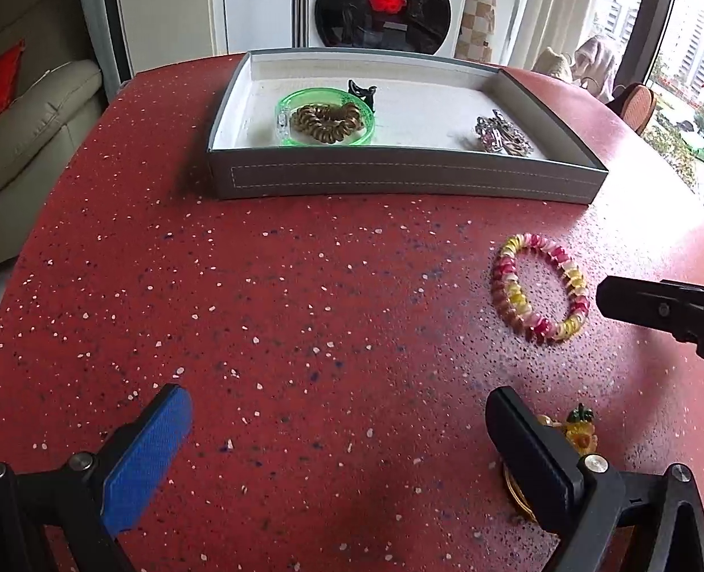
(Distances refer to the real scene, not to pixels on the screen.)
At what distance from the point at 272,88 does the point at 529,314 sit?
30.4cm

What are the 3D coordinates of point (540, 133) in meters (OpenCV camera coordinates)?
(0.187, -0.149, 0.287)

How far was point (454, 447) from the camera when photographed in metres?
0.13

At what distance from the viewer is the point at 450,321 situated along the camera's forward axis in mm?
164

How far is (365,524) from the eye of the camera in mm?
108

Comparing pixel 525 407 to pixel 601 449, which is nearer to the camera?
pixel 525 407

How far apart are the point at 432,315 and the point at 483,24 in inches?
57.52

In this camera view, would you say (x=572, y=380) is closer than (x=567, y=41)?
Yes

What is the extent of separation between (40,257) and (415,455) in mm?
254

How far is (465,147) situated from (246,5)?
1.13m

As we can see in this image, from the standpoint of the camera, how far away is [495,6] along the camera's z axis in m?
0.98

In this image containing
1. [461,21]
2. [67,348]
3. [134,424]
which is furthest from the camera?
[461,21]

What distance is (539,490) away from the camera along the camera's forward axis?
68 mm

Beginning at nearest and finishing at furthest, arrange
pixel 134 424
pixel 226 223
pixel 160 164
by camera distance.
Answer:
pixel 134 424 → pixel 226 223 → pixel 160 164

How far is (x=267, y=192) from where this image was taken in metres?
0.20

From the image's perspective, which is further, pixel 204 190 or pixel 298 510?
pixel 204 190

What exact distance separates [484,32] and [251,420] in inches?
60.85

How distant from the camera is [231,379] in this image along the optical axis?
0.453ft

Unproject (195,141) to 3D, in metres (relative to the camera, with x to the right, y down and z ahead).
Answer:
(-0.125, -0.117, 0.245)

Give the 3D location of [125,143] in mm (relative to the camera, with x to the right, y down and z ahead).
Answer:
(-200, -127, 246)

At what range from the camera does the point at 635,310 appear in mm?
111

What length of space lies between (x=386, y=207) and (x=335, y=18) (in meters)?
1.14

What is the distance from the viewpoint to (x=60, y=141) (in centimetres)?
54.9
